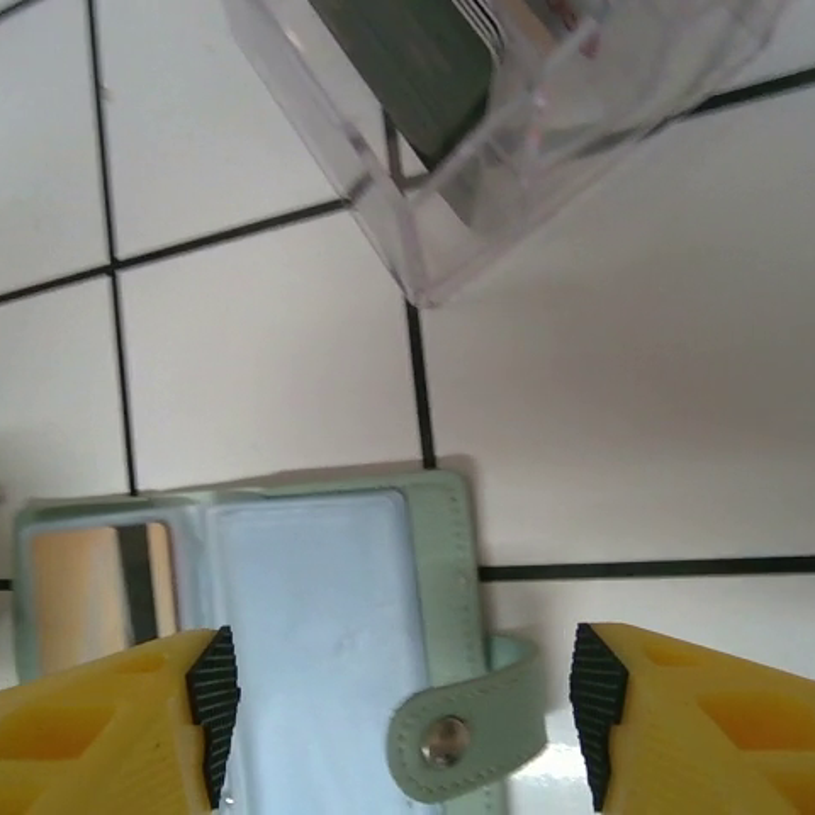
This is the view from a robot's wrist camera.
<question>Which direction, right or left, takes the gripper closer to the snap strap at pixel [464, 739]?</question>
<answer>right</answer>
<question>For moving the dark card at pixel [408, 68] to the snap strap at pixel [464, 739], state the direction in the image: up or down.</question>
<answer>down</answer>
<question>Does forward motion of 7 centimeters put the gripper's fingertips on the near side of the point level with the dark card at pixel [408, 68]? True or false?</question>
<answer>true</answer>
